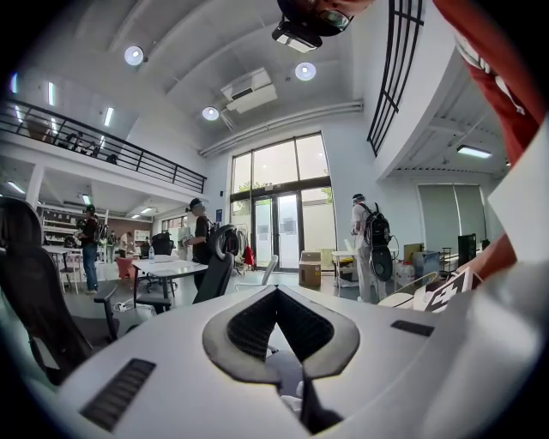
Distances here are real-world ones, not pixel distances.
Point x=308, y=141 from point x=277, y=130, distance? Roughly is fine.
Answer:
approx. 1.1 m
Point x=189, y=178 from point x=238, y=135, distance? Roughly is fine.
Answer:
approx. 2.5 m
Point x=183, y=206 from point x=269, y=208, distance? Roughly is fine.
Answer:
approx. 3.7 m
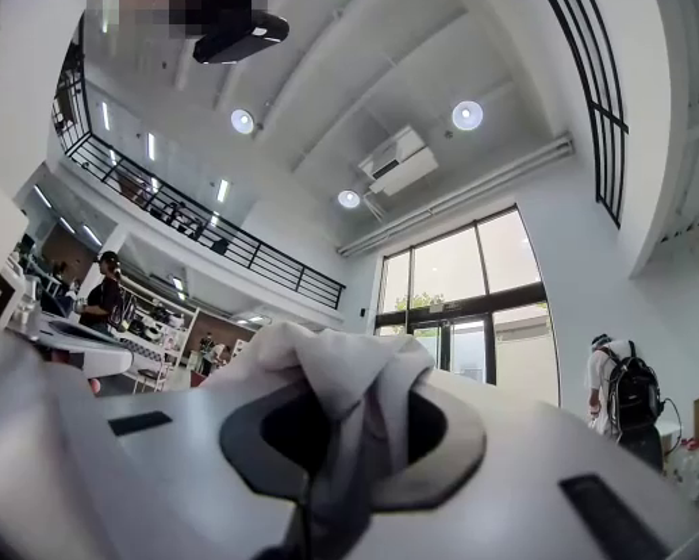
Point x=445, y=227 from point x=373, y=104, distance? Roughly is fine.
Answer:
approx. 3.1 m
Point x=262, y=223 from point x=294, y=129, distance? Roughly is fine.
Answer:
approx. 2.6 m
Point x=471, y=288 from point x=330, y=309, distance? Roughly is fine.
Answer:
approx. 3.5 m
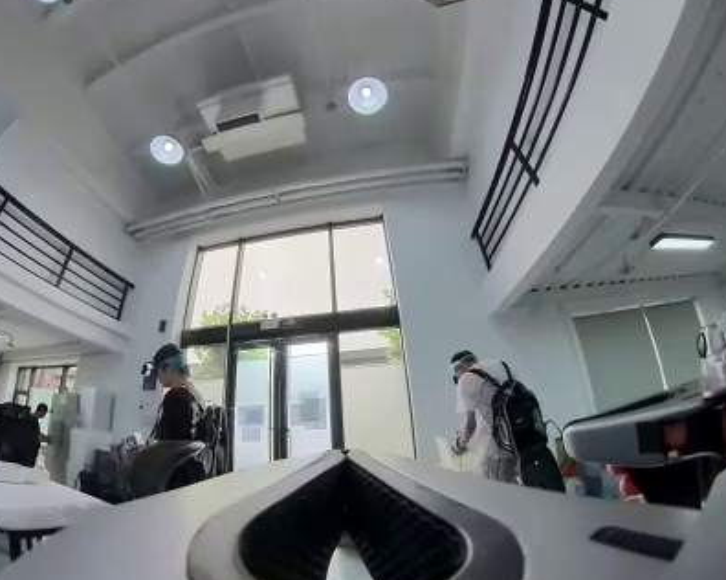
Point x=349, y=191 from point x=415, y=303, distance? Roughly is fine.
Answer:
approx. 2.2 m
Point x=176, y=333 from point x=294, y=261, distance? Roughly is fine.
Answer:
approx. 2.2 m
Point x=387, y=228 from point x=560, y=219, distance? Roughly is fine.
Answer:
approx. 2.5 m
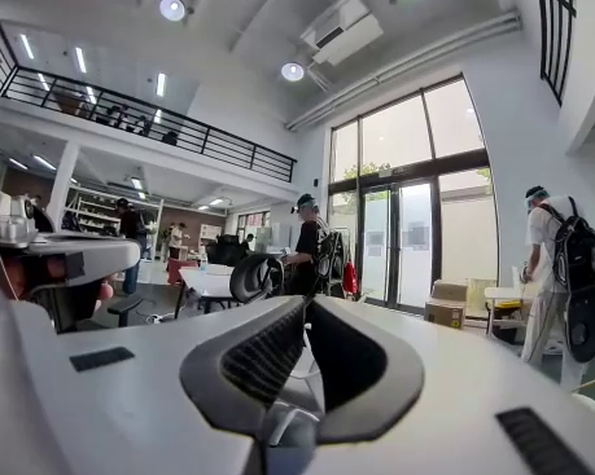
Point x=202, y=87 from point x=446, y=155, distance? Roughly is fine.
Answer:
approx. 6.1 m
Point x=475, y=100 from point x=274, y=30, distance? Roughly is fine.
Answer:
approx. 4.6 m
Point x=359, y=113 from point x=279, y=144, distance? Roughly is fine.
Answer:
approx. 2.5 m
